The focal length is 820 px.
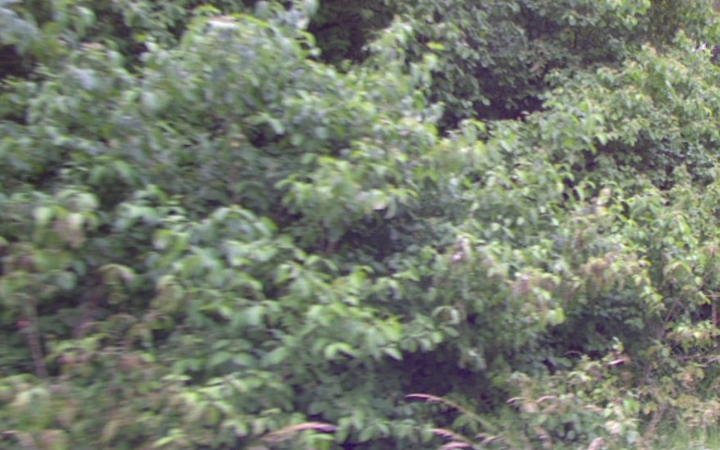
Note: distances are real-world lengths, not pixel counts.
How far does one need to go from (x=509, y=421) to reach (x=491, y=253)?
1.09 m

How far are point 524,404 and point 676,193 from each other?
2642 mm

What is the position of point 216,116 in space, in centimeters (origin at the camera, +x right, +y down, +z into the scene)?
(-67, -49, 411)

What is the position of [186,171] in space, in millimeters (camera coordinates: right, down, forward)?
(-843, -241, 4270)

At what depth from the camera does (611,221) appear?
5.89m

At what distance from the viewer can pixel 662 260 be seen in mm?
5782

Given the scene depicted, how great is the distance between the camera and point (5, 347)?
436 cm

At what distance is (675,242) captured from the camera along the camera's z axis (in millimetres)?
5542

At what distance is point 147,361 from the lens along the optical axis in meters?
3.33

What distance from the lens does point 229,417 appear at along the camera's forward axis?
4.36 metres

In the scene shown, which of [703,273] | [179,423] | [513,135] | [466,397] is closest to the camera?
[179,423]

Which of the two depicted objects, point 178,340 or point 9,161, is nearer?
point 178,340

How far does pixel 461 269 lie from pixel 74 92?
192 centimetres

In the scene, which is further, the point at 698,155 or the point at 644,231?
the point at 698,155

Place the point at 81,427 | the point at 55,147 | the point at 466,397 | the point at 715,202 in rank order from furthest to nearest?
the point at 715,202, the point at 466,397, the point at 55,147, the point at 81,427

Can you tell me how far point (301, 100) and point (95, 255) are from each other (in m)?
1.24

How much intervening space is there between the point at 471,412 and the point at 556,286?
89 centimetres

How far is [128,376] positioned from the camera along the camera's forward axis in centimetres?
360

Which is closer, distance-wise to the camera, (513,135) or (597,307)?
(513,135)

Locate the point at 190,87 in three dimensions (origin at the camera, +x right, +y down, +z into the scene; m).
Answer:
(-0.71, -0.55, 3.72)

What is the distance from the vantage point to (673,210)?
5990mm

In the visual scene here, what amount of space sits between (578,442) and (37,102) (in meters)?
5.05

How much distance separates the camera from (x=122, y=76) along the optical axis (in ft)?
12.3
